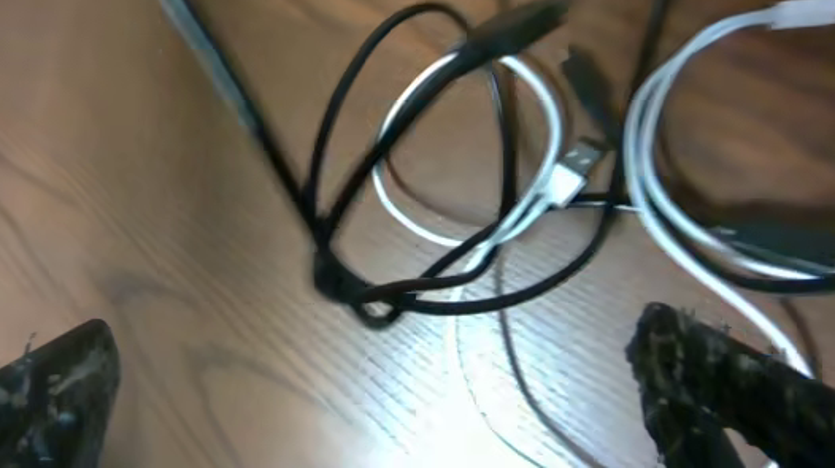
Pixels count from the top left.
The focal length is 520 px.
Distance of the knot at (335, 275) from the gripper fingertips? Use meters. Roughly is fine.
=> 0.17
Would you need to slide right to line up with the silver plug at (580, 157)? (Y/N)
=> Y
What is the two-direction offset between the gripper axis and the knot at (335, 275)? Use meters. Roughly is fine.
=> left by 0.01, down by 0.08
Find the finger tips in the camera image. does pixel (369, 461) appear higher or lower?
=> lower
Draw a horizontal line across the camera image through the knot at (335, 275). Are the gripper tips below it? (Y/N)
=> Y
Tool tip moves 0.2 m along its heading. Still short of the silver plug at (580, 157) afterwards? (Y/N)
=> N
